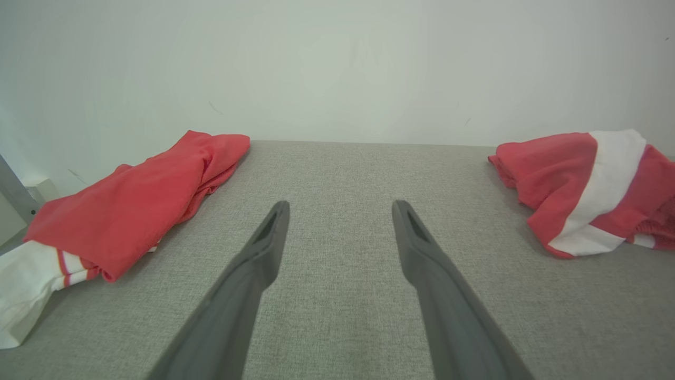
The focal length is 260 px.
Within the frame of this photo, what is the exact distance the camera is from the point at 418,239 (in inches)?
3.46

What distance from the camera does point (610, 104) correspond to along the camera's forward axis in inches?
21.53

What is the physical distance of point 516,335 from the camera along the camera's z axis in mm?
172

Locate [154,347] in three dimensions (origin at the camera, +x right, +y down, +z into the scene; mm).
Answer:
(-127, 100, 168)

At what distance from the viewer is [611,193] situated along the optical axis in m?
0.190

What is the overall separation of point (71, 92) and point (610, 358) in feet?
3.284

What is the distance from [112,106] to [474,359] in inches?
32.99

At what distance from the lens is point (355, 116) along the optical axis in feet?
1.946

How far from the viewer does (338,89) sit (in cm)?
56.3

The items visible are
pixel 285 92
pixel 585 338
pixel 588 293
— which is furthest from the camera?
pixel 285 92

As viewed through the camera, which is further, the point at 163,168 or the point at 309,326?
the point at 163,168

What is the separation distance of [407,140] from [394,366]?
535 millimetres

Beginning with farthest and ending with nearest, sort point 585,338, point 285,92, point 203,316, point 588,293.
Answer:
1. point 285,92
2. point 588,293
3. point 585,338
4. point 203,316

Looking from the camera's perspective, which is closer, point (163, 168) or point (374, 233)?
point (374, 233)

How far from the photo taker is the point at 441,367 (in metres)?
0.063

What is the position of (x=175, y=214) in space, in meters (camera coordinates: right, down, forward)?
(-0.156, 0.012, 0.240)

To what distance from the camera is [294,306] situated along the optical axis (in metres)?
0.190

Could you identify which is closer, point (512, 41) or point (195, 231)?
point (195, 231)

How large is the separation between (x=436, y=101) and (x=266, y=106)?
38.9cm

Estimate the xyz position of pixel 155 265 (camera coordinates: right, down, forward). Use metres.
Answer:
(-0.161, 0.056, 0.219)

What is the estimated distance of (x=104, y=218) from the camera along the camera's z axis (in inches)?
8.26

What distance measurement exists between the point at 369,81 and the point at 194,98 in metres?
0.404

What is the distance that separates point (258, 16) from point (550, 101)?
658 millimetres
